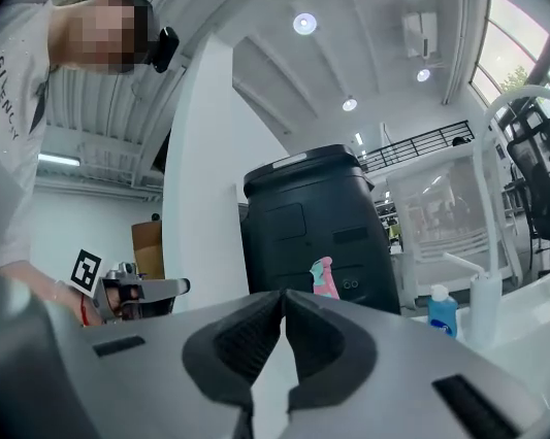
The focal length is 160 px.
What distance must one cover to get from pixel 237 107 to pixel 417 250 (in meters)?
3.04

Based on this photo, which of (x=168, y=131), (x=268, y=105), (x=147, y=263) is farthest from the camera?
(x=268, y=105)

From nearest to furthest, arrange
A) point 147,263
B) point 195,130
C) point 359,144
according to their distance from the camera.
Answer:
point 195,130 → point 147,263 → point 359,144

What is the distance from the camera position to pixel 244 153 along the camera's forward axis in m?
2.17

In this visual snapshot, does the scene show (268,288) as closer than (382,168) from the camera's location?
Yes

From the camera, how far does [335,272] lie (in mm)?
483

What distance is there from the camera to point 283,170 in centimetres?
60.6

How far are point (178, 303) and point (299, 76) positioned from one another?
554.6 cm

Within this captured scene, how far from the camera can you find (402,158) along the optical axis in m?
3.96

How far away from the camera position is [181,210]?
43.3cm

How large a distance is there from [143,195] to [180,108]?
3.41m

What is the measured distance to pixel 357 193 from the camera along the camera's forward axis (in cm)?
51.1

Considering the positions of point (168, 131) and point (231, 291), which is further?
point (168, 131)

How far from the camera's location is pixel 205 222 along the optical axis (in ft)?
1.62

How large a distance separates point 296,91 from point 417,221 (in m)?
5.37

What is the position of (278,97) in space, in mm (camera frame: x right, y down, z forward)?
(70, -3867, 4164)

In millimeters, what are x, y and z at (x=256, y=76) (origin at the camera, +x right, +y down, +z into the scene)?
(-546, -3920, 3360)

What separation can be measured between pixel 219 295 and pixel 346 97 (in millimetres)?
6393

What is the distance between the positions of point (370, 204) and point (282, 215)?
33.3cm

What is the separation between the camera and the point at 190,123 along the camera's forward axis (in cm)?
50.7

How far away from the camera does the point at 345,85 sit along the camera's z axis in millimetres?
3759

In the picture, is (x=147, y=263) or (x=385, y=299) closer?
(x=385, y=299)

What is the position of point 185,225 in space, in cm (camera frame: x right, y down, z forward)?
(-27.0, 1.8, 43.5)
